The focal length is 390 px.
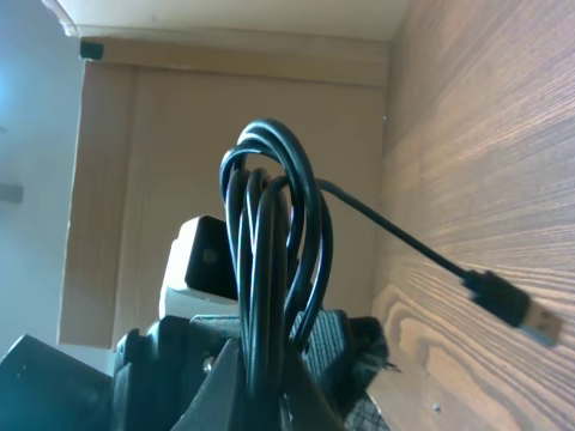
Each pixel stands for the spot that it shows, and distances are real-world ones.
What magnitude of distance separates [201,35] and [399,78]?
466 millimetres

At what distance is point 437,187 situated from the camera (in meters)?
0.555

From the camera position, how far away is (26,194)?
89.15 inches

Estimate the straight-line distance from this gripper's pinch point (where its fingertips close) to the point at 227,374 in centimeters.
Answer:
2.4

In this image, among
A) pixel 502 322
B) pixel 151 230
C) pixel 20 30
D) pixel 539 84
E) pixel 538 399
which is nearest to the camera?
pixel 538 399

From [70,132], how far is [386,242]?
7.160ft

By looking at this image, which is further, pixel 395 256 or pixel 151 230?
pixel 151 230

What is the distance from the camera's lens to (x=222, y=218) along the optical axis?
2.919 ft

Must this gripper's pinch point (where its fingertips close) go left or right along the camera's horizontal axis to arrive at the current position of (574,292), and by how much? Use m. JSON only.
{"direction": "right", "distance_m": 0.211}

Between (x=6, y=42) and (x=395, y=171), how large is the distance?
2.621 m

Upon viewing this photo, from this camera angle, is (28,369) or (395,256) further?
(395,256)

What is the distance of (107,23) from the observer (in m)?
0.892

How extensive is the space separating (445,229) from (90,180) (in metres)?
0.804

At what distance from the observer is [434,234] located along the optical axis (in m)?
0.555

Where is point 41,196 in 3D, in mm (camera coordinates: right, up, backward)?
(-1502, 113, -2265)

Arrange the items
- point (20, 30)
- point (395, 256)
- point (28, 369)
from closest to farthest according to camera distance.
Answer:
point (28, 369)
point (395, 256)
point (20, 30)

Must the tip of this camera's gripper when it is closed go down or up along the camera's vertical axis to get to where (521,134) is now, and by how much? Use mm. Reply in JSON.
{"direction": "up", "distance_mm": 109}

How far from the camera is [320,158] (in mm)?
884

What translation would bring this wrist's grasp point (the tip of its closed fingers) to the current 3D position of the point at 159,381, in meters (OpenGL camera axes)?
(-0.048, -0.035, -0.065)

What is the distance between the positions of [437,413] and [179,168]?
2.313ft

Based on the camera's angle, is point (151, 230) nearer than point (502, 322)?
No

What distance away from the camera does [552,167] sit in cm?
32.3

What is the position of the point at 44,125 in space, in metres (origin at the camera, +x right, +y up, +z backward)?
(-1.477, 0.551, -2.258)

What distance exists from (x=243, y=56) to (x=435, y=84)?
48.1cm

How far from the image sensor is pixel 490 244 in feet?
1.333

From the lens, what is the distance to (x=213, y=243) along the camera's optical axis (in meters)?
0.209

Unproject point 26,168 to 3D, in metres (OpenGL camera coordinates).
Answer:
(-1.593, 0.289, -2.261)
